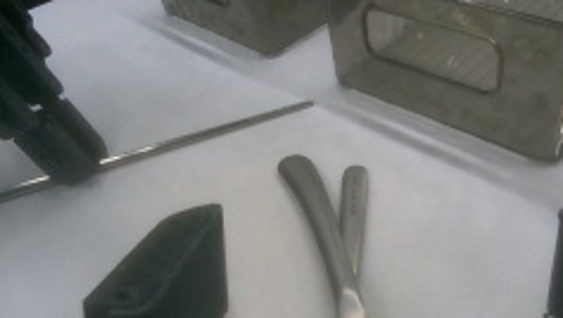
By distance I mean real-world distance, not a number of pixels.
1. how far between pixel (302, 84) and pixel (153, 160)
10.8cm
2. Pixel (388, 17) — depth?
27.2cm
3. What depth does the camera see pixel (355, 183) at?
26.2cm
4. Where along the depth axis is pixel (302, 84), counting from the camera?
35.0cm
